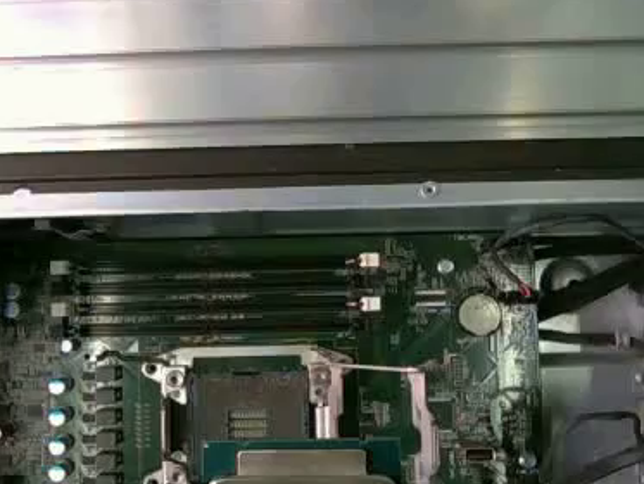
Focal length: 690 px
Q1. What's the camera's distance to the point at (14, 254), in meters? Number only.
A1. 0.329

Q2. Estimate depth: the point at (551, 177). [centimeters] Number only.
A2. 19.7

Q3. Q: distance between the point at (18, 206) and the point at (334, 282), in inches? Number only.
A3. 7.0

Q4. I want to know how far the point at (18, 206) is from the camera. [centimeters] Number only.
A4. 18.6

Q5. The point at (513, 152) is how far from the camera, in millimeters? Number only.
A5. 197

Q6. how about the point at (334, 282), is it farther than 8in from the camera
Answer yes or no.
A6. Yes.

